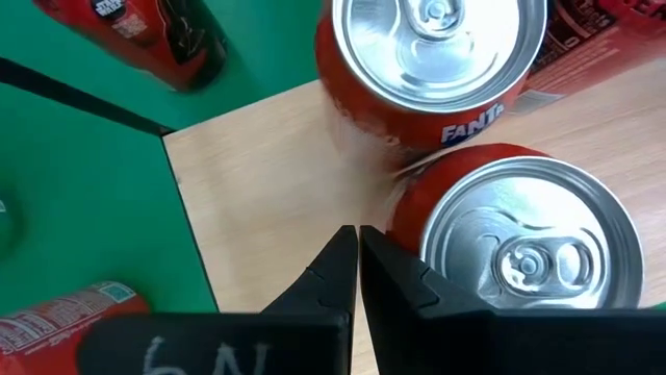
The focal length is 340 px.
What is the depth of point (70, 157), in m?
0.26
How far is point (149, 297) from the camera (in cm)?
24.8
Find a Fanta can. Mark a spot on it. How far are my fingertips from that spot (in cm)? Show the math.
Where the fingertips would meet: pixel (363, 243), depth ≈ 10.9 cm
Fanta can: pixel (437, 43), depth ≈ 8.7 cm
Ahead = object depth − fingertip depth = 8.7 − 10.9 = -2.2 cm
Right of the fingertips ≈ 1.7 cm
Down from the fingertips ≈ -5.5 cm
Distance = √(ahead² + right² + down²) = √((-2.2)² + 1.7² + (-5.5)²) = 6.2 cm
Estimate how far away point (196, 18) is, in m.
0.20
